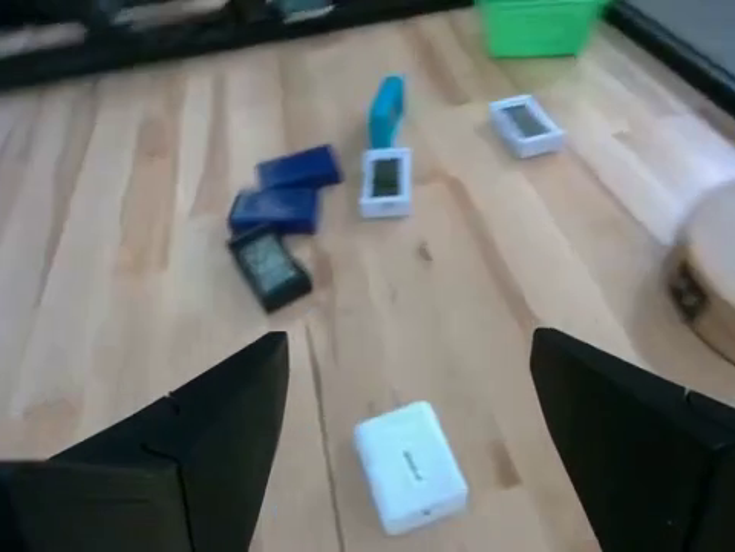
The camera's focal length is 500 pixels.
the depth at point 510,387? Report lengths in cm.
26.2 cm.
Depth reading at point 290,338? Report lengths in cm.
29.8 cm.
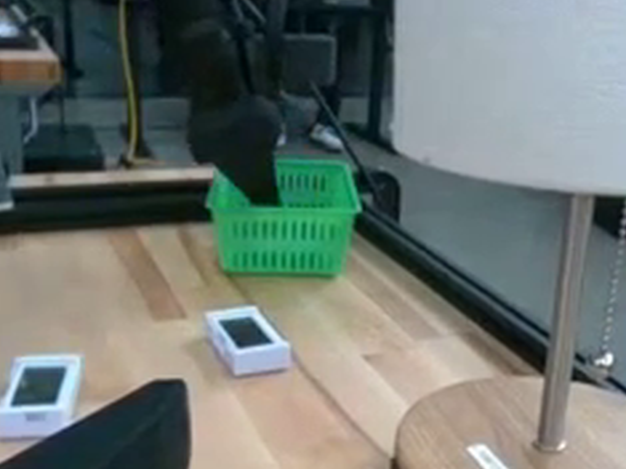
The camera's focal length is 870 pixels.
the depth at point 307,201? Report lengths in cm.
77.7 cm.
Depth reading at point 27,81? Report lengths in cm.
166.0 cm.
